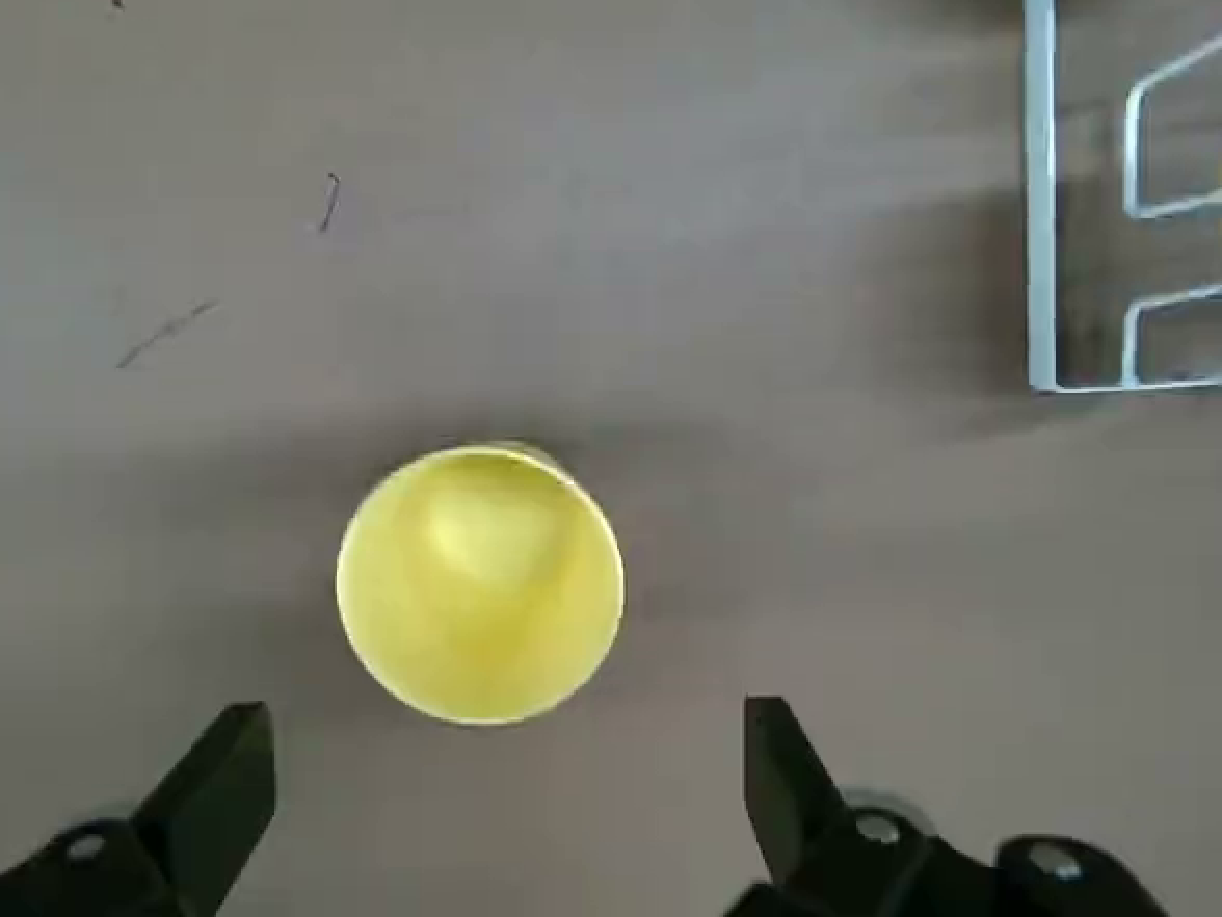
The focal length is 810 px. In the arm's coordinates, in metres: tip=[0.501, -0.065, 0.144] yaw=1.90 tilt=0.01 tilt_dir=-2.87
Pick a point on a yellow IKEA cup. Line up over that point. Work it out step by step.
Yellow IKEA cup: pixel (479, 581)
Spot straight below the gripper: (537, 535)
Offset right in the image ≈ -0.021 m
Offset up in the image ≈ -0.017 m
Image right, in the arm's axes = (cos(yaw), sin(yaw)) = (cos(1.90), sin(1.90)) = (-0.323, 0.946)
Image up, in the arm's axes = (-sin(yaw), cos(yaw)) = (-0.946, -0.323)
Move = offset right × image right + offset up × image up = -0.021 × (-0.323, 0.946) + (-0.017) × (-0.946, -0.323) = (0.023, -0.014) m
Target = tip + move = (0.501, -0.065) + (0.023, -0.014) = (0.524, -0.079) m
Length of the move = √(0.023² + (-0.014)²) = 0.027 m
Lined up already (within 0.02 m)? 0.027 ≥ 0.02, so no
